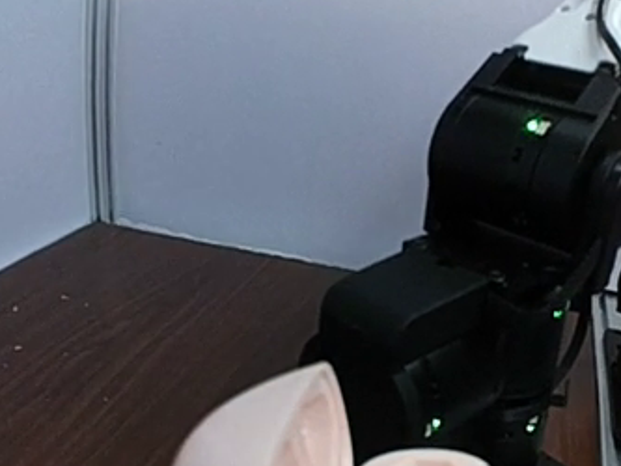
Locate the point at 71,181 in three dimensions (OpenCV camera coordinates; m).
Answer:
(-0.357, -0.079, 0.894)

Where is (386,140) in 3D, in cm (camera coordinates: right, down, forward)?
(9.4, -11.6, 77.6)

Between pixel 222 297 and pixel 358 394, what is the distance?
497mm

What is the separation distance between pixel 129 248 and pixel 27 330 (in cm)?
23.2

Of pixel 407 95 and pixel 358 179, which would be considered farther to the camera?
pixel 358 179

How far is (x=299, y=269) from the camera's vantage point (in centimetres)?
77.7

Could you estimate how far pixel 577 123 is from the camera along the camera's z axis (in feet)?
0.700

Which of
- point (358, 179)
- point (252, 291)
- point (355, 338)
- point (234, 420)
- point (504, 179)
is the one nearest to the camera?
point (234, 420)

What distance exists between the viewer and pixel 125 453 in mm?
441

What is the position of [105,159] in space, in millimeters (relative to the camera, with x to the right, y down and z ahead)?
(-317, -114, 933)

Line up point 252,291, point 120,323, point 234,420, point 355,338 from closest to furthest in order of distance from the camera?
point 234,420 < point 355,338 < point 120,323 < point 252,291

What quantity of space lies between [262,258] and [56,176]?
0.332 m

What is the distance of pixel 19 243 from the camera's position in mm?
804

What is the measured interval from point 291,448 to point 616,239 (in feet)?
0.627

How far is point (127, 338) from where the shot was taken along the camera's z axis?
60.0cm

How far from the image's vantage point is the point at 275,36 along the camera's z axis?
790mm

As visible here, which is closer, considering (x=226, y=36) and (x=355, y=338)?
(x=355, y=338)

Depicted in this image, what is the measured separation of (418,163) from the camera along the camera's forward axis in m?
0.769

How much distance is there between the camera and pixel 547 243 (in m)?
0.225

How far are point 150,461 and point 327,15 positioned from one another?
0.560 metres

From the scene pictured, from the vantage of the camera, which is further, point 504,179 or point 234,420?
point 504,179

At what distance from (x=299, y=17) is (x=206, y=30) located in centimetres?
13.8

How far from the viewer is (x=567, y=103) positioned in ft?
0.730
